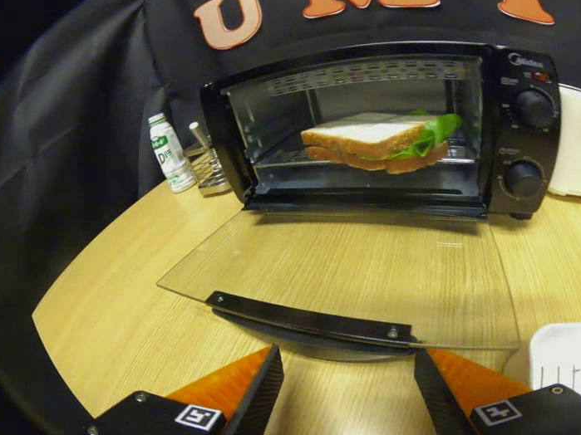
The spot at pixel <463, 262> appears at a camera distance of 7.1 in.
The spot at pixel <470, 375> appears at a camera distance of 3.1 in.
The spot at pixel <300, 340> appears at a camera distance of 5.8 in.
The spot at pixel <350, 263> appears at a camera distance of 8.7 in.
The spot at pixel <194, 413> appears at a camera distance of 2.5 in.
